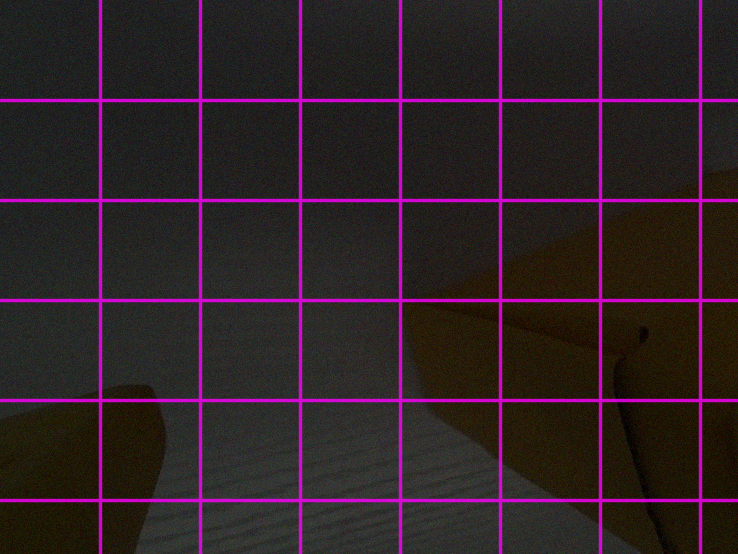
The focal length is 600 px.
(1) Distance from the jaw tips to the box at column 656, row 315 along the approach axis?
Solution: 13 millimetres
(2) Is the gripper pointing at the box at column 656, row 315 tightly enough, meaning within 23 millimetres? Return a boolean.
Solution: false
